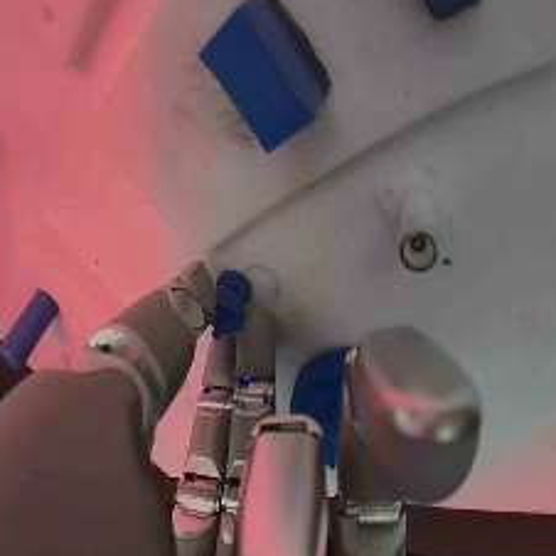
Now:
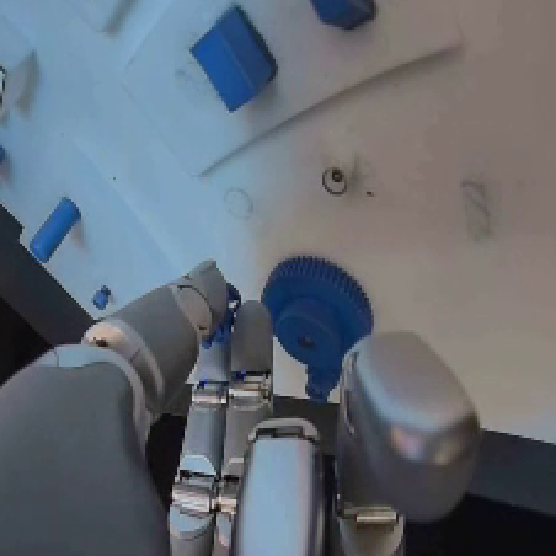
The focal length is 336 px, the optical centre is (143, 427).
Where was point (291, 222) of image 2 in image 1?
[336, 307]
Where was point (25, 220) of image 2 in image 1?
[3, 314]
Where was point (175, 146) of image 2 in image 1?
[176, 214]
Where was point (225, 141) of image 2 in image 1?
[250, 199]
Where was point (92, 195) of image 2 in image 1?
[71, 285]
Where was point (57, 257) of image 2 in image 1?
[37, 356]
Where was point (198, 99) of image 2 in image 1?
[207, 143]
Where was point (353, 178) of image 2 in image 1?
[438, 245]
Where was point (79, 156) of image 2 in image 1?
[54, 237]
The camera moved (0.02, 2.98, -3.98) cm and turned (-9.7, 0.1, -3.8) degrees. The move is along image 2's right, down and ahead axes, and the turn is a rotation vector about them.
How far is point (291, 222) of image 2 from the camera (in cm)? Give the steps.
Same point in image 1: (336, 307)
Lens distortion: too large to triangulate
Depth: about 13.2 cm
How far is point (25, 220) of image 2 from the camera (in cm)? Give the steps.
Same point in image 1: (3, 314)
Lens distortion: too large to triangulate
Depth: about 27.5 cm
